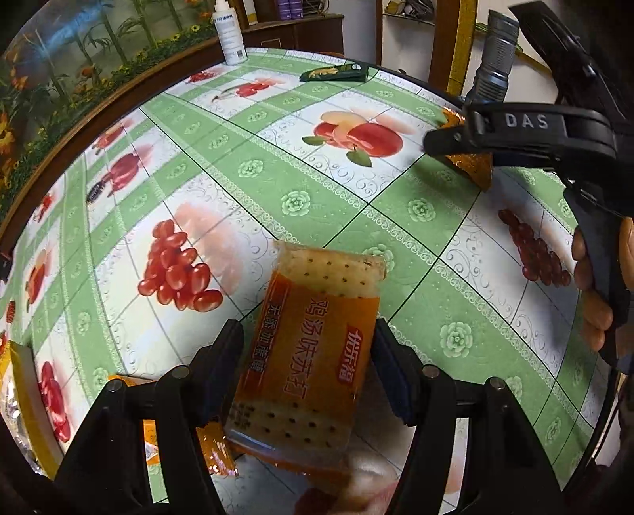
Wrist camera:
Of the cracker packet near column 313, row 357 and the tablecloth near column 416, row 206, the one farther from the camera is the tablecloth.
Between the spot at column 244, row 163 and the spot at column 272, row 298, the greater distance from the camera belongs to the spot at column 244, row 163.
For the spot at column 361, row 366 versus the spot at column 447, row 282, closer to the camera is the spot at column 361, row 366.
The spot at column 434, row 274 has a depth from the camera of 13.3 centimeters.
The actual distance between the spot at column 361, row 366 and the cracker packet near column 313, row 357 is close to 2.2 centimeters.
From the viewpoint of this photo, the spot at column 413, row 346 is 11.6 centimeters away.
The range from the camera to the spot at column 253, row 60 is 36.3 centimeters.
